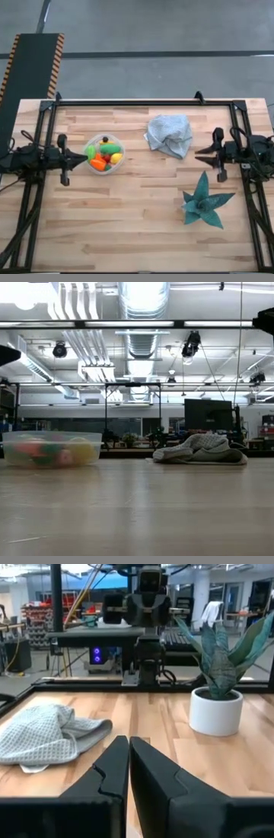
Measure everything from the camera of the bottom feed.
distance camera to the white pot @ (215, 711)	0.5m.
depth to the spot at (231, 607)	4.4m.
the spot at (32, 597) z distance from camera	4.3m.
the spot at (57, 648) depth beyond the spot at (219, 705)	0.6m.
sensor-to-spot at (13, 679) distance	3.3m.
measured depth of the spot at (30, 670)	3.6m.
